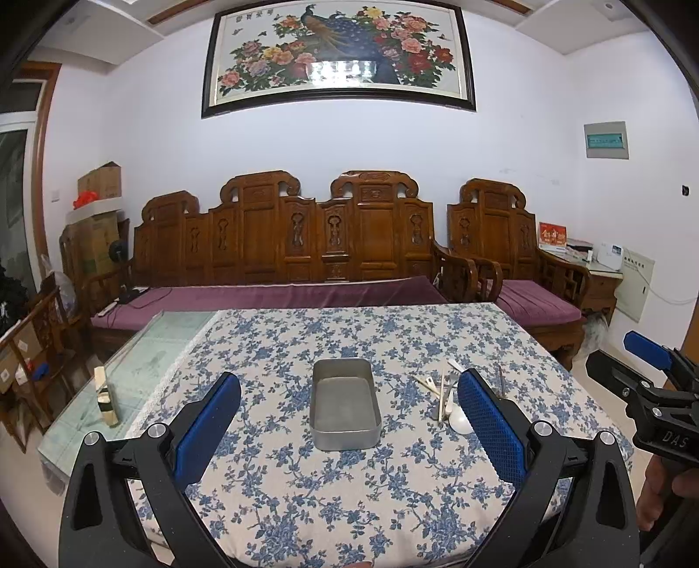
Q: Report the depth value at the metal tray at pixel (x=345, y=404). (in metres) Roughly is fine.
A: approx. 0.52m
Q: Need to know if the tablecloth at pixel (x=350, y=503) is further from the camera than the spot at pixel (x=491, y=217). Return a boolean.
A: false
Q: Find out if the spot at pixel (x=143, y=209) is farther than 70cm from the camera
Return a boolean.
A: true
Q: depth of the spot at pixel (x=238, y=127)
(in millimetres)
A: approx. 1362mm
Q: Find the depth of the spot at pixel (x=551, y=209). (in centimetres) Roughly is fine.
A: approx. 148cm
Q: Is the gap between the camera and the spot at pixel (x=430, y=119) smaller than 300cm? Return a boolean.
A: true
